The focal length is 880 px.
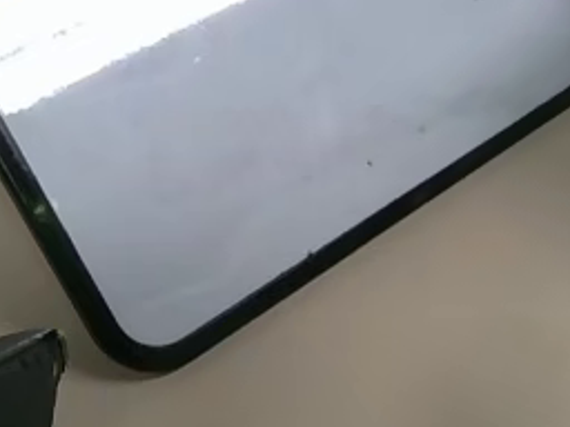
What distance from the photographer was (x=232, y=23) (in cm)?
16.8

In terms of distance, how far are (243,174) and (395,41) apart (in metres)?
0.048

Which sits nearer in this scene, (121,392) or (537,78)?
(121,392)

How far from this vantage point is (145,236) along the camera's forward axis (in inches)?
6.11

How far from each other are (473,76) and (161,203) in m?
0.084

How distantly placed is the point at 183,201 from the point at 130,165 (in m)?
0.012

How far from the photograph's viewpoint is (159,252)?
0.156 m

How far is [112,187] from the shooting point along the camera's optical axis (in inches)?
5.98

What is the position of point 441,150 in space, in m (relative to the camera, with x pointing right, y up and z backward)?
(0.035, 0.014, -0.196)

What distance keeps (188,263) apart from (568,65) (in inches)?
4.59

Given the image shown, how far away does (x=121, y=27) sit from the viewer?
0.156 m

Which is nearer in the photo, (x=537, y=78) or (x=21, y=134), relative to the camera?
(x=21, y=134)

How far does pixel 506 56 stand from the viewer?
208 mm

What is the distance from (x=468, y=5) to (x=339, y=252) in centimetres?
6.6

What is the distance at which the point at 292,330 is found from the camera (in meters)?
0.172

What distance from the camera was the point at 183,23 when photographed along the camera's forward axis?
162 millimetres

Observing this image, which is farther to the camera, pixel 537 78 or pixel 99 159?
pixel 537 78

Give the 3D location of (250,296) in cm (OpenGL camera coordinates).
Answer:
(-0.7, -1.6, -16.8)

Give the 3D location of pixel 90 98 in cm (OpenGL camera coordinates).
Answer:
(-3.3, 1.9, -15.1)

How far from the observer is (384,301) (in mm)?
181

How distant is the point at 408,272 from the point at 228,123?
5.1 centimetres
